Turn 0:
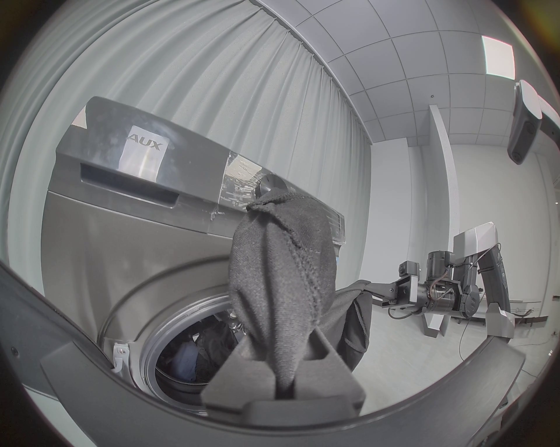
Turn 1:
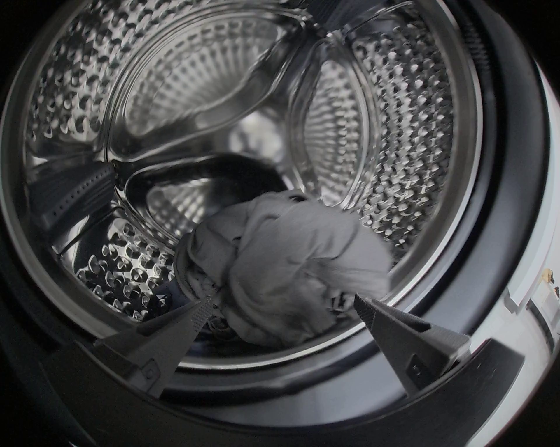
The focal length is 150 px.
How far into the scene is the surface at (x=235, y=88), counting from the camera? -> 15.1 centimeters.
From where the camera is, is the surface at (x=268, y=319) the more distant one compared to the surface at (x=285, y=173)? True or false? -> False.
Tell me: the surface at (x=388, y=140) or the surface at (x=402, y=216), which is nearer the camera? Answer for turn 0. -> The surface at (x=402, y=216).
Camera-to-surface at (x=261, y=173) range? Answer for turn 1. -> 22.0 centimeters.
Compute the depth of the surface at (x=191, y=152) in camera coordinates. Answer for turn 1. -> 18.4 centimeters.
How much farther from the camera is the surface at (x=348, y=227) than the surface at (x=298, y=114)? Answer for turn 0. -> 70.9 centimeters.
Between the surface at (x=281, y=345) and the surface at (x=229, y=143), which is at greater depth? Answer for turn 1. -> The surface at (x=229, y=143).
